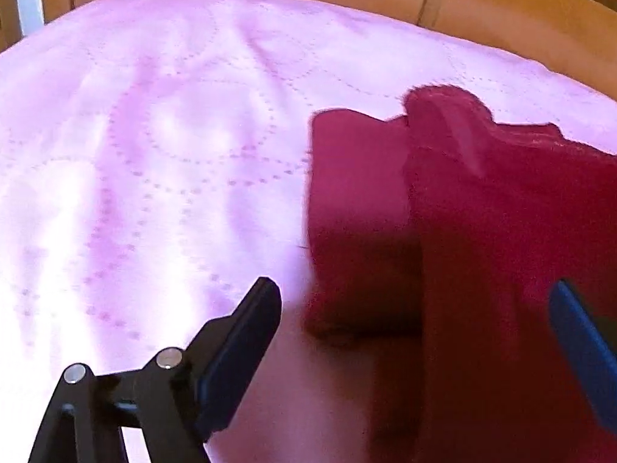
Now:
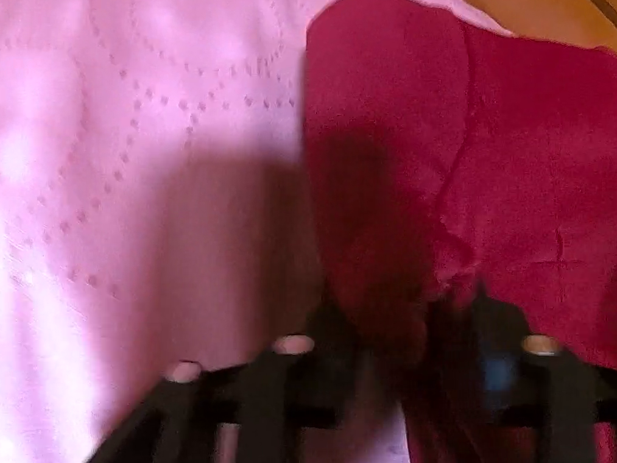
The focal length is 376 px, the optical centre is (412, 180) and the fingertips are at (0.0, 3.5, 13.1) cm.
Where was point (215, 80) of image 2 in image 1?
[208, 169]
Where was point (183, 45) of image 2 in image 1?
[184, 145]
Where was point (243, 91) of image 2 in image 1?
[228, 175]
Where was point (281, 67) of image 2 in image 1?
[269, 148]
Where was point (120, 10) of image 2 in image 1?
[135, 124]
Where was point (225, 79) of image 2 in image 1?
[216, 167]
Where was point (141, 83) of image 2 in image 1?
[150, 179]
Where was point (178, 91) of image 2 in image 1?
[179, 181]
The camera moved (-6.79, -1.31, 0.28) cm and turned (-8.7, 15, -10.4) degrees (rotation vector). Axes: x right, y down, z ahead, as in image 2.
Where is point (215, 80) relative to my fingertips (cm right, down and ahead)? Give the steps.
In image 1: (208, 169)
Lens distortion: noticeable, but triangulation still works here
Without the rotation = (208, 169) rotated by (8.7, -15, 10.4) degrees = (60, 46)
Parallax in x = 60 - 215 = -155 px
Pixels from centre = 60 - 412 = -352 px
Depth = (focal length * move right - pixels from centre * move ahead) / parallax = (376 * (-6.79) - (-352) * 0.28) / (-155) = (-2553.04 - (-98.56)) / (-155) = -2454.48 / (-155) = 15.8 cm
Right of the camera ≈ -9.5 cm
Down from the camera ≈ -4.8 cm
Offset = (right, down, depth) - fingertips = (-9.5, -4.8, 15.8) - (0.0, 3.5, 13.1) = (-9.5, -8.3, 2.7) cm
Is that point where the fingertips would close? no
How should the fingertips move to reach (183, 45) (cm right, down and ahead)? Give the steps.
In image 1: (184, 145)
Lens distortion: noticeable, but triangulation still works here
Without the rotation = (184, 145) rotated by (8.7, -15, 10.4) degrees = (26, 7)
Parallax in x = 26 - 183 = -157 px
Pixels from centre = 26 - 412 = -386 px
Depth = (focal length * move right - pixels from centre * move ahead) / parallax = (376 * (-6.79) - (-386) * 0.28) / (-157) = (-2553.04 - (-108.08)) / (-157) = -2444.96 / (-157) = 15.6 cm
Right of the camera ≈ -11.7 cm
Down from the camera ≈ -6.8 cm
Offset = (right, down, depth) - fingertips = (-11.7, -6.8, 15.6) - (0.0, 3.5, 13.1) = (-11.7, -10.3, 2.5) cm
Is that point where the fingertips would close? no
